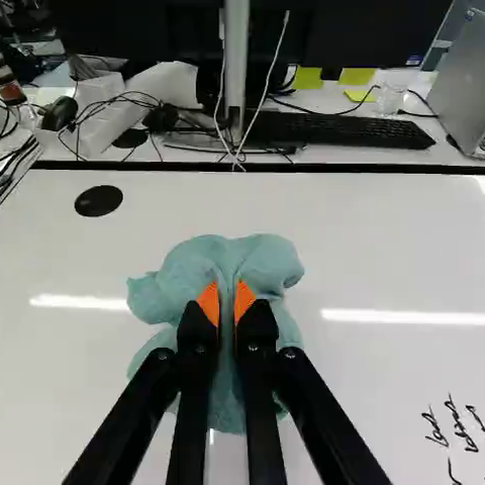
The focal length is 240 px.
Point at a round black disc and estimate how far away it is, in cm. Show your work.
Location: (99, 201)
Edges: (75, 201), (122, 201)
Apparent size = 122 - 75 = 47 px
Physical size ≈ 9.2 cm
Distance from the camera = focal length × physical size / apparent size = 240 × 9.2 / 47 = 47.0 cm
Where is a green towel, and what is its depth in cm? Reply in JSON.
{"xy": [195, 265], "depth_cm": 20.5}
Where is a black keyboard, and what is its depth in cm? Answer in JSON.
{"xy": [341, 129], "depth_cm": 55.9}
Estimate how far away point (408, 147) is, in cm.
55.4
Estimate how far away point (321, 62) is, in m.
0.498
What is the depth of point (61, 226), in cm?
42.5
